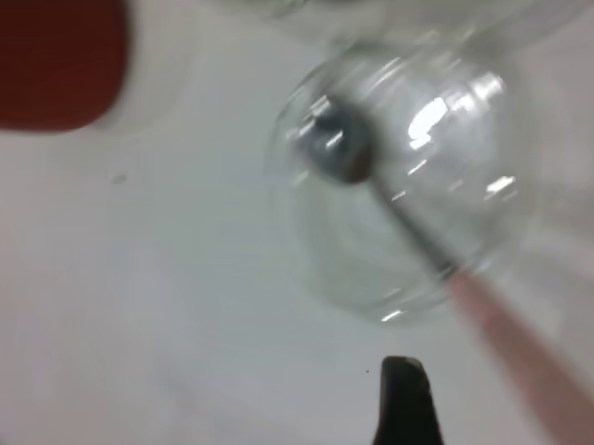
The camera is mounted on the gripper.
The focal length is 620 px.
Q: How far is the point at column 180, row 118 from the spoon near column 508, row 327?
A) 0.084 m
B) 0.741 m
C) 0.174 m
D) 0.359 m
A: C) 0.174 m
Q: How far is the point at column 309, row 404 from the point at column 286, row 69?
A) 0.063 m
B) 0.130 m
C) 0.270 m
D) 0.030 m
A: B) 0.130 m
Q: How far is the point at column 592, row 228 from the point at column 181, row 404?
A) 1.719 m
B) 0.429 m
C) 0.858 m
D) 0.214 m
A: D) 0.214 m
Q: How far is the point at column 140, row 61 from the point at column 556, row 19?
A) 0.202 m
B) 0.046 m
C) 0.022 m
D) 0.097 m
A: A) 0.202 m
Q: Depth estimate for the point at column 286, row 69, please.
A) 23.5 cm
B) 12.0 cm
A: A) 23.5 cm
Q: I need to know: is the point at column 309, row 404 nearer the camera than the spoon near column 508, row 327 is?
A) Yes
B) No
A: B) No
